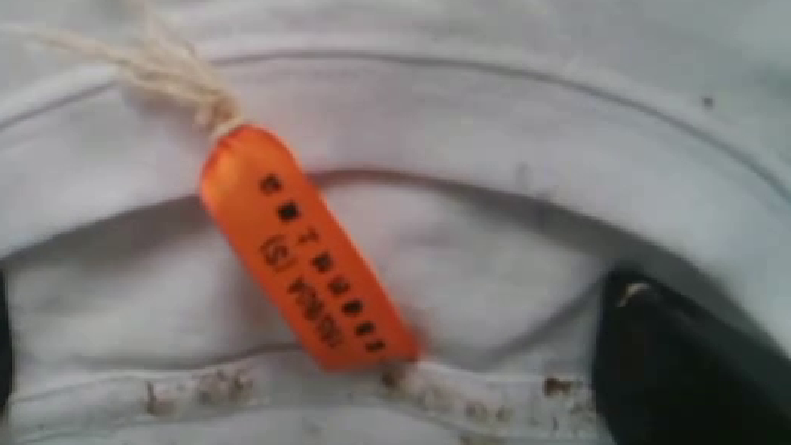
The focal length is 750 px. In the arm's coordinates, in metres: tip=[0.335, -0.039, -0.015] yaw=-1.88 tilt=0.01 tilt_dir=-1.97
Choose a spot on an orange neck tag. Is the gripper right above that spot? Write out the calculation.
Orange neck tag: pixel (303, 254)
Where the gripper would land: (310, 327)
Gap right in the image ~ -0.002 m
Gap up in the image ~ 0.022 m
Image right, in the arm's axes = (cos(yaw), sin(yaw)) = (cos(-1.88), sin(-1.88)) = (-0.304, -0.953)
Image up, in the arm's axes = (-sin(yaw), cos(yaw)) = (0.953, -0.304)
Move = gap right * image right + gap up * image up = -0.002 * (-0.304, -0.953) + 0.022 * (0.953, -0.304) = (0.022, -0.005) m
Target = tip + move = (0.335, -0.039) + (0.022, -0.005) = (0.357, -0.044) m
Length of the move = sqrt(0.022**2 + (-0.005)**2) = 0.023 m
Lined up (within 0.02 m)? 0.023 >= 0.02, so no
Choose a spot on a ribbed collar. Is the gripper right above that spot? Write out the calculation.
Ribbed collar: pixel (425, 107)
Where the gripper would land: (310, 327)
Gap right in the image ~ 0.017 m
Gap up in the image ~ 0.037 m
Image right, in the arm's axes = (cos(yaw), sin(yaw)) = (cos(-1.88), sin(-1.88)) = (-0.304, -0.953)
Image up, in the arm's axes = (-sin(yaw), cos(yaw)) = (0.953, -0.304)
Move = gap right * image right + gap up * image up = 0.017 * (-0.304, -0.953) + 0.037 * (0.953, -0.304) = (0.030, -0.027) m
Target = tip + move = (0.335, -0.039) + (0.030, -0.027) = (0.365, -0.066) m
Length of the move = sqrt(0.030**2 + (-0.027)**2) = 0.040 m
Lined up (within 0.02 m)? 0.040 >= 0.02, so no
